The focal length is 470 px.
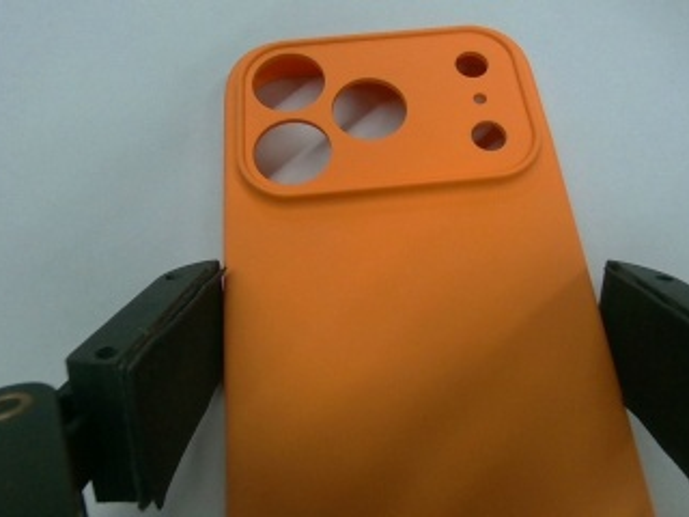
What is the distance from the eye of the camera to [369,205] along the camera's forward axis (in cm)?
9.0

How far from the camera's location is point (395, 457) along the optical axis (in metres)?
0.076

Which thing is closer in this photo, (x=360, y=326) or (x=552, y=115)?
(x=360, y=326)

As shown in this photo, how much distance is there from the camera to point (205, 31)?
13.4cm

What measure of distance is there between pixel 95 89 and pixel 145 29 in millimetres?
23

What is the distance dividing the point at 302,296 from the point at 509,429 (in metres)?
0.042

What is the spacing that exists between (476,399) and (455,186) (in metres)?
0.040

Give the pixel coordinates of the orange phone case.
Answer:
(410, 300)

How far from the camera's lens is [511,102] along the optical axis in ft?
0.310

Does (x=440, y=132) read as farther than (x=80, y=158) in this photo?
No

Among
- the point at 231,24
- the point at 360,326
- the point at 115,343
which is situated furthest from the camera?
the point at 231,24

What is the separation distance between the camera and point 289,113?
0.316 feet

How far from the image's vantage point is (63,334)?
0.348 ft

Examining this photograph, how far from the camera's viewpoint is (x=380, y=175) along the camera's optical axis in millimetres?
91

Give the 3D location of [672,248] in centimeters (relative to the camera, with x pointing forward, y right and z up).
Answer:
(10.6, 7.7, 0.2)

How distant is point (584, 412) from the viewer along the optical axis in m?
0.078

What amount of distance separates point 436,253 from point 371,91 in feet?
0.134

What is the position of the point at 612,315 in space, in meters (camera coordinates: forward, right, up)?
(0.082, 0.048, -0.010)
